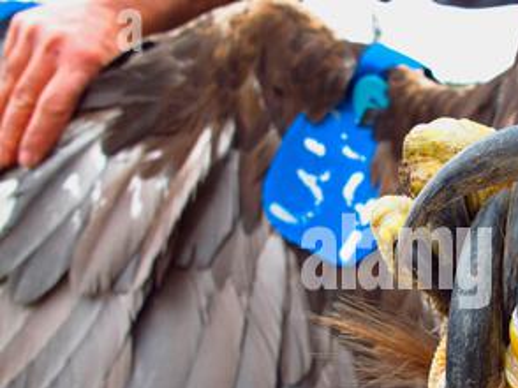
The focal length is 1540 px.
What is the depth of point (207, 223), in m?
0.638
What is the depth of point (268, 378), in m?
0.630
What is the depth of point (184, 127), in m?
0.643
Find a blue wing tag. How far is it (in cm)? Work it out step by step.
Location: (332, 170)
Edges: (305, 249), (376, 44)
Size in pixels = sqrt((376 - 305)^2 + (249 - 44)^2) = 217 px
Actual size ≈ 9.0 cm
Distance from the camera = focal length * actual size / size in pixels = 1540 * 9.0 / 217 = 63.9 cm
